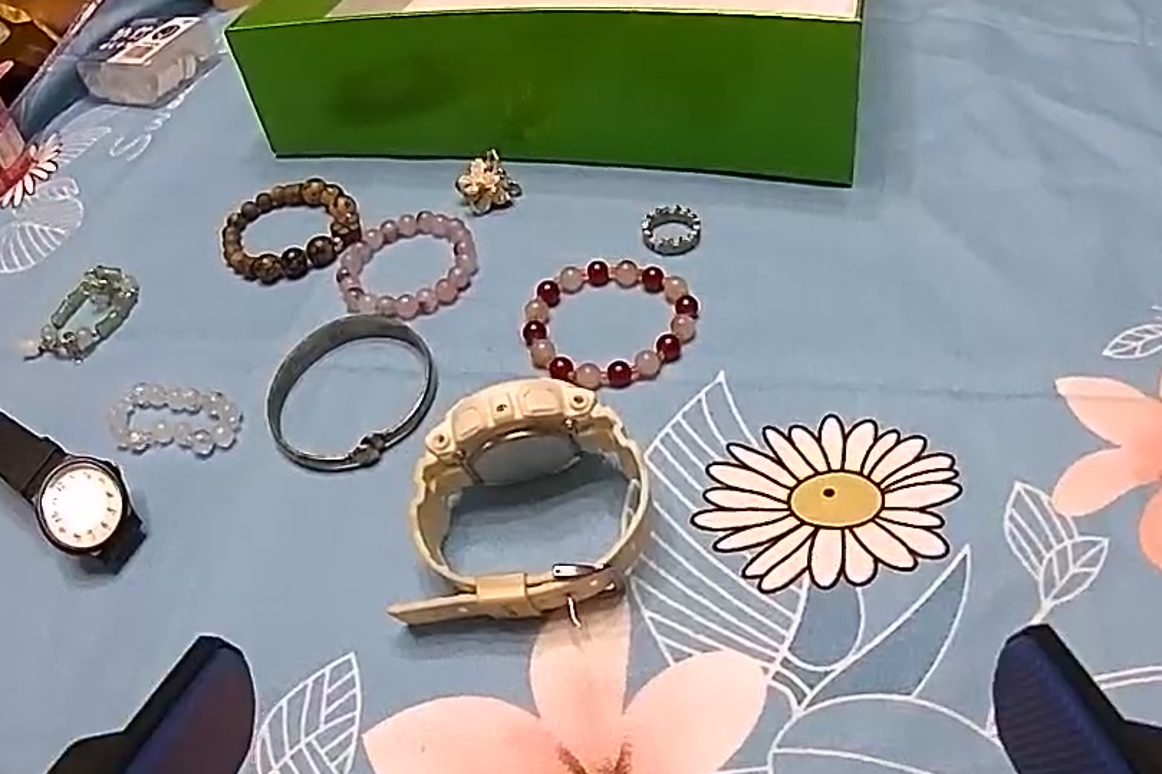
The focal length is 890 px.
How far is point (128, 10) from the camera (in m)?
0.487
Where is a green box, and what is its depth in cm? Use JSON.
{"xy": [503, 12], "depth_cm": 30.9}
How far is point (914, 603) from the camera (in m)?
0.220
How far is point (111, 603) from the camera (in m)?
0.241
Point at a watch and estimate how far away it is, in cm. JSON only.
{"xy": [527, 427], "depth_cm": 22.8}
